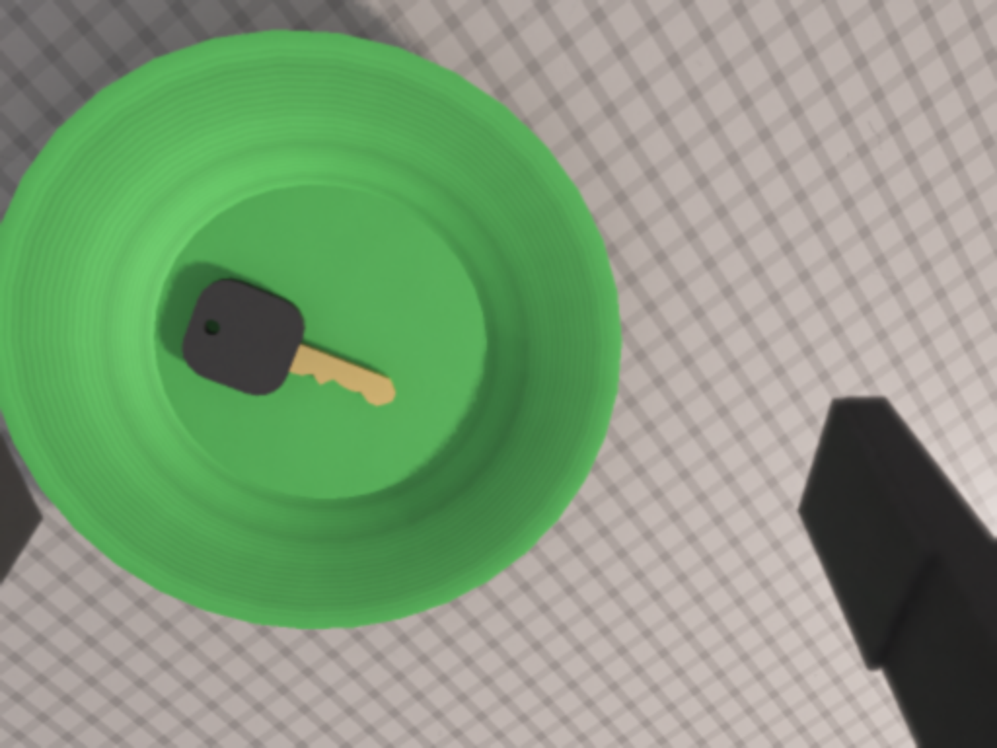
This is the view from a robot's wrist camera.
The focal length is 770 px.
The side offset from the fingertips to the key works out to 48 mm left.
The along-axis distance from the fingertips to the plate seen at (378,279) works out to 102 mm.
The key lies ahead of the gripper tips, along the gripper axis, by 91 mm.
